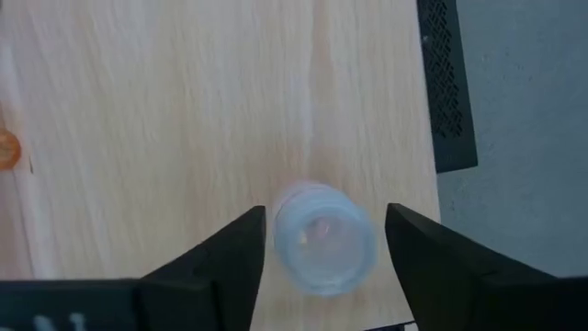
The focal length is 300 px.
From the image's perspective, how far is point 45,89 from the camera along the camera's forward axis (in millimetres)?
138

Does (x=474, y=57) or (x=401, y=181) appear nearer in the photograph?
(x=401, y=181)

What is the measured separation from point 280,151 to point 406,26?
91 millimetres

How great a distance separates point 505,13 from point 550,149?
0.486 meters

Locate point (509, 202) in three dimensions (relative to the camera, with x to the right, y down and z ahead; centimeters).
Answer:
(71.6, 11.7, 100.7)

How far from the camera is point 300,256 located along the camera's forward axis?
0.111 m

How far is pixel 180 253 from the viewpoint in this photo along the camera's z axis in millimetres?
144

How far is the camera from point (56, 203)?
139mm

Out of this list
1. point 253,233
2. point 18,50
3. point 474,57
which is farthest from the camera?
point 474,57

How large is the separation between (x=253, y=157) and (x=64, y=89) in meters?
0.093

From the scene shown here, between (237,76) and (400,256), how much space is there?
0.354ft

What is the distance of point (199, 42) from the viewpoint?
0.143m

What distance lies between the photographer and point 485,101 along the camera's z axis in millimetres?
991

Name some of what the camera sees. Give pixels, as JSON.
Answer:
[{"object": "clear pale-bluish bottle", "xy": [321, 233]}]

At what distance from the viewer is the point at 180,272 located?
60 millimetres

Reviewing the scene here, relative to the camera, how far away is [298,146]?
5.85 inches

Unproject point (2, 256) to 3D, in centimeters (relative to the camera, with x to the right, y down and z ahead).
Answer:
(-27.2, 8.0, 27.3)

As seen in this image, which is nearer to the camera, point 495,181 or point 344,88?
point 344,88
